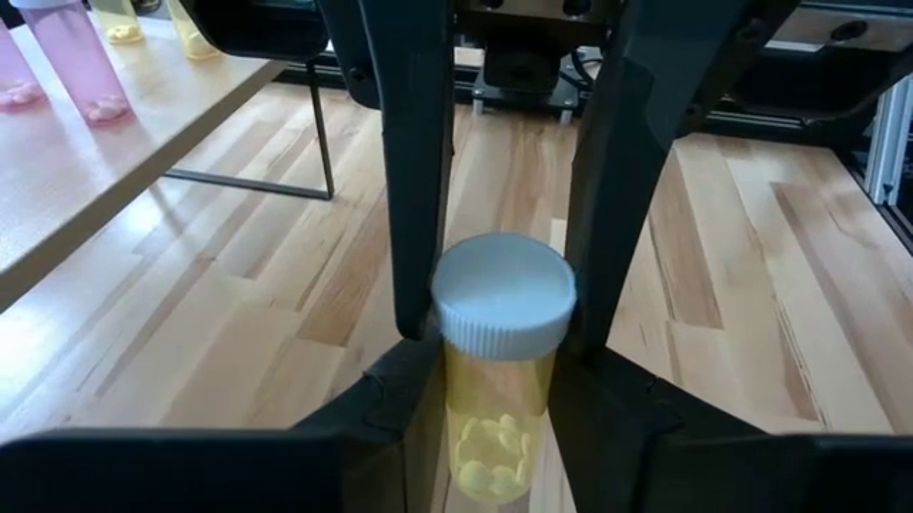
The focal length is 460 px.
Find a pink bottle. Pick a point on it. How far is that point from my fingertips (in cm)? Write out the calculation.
Where the fingertips would meet: at (502, 341), depth ≈ 11.0 cm
Pink bottle: at (59, 22), depth ≈ 20.4 cm
Ahead = object depth - fingertip depth = 20.4 - 11.0 = 9.4 cm
Right of the fingertips ≈ -18.8 cm
Down from the fingertips ≈ -12.5 cm
Straight-line distance = sqrt(ahead^2 + right^2 + down^2) = sqrt(9.4^2 + (-18.8)^2 + (-12.5)^2) = 24.5 cm
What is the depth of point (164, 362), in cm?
30.3
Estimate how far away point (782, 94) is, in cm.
11.1
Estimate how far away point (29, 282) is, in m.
0.170
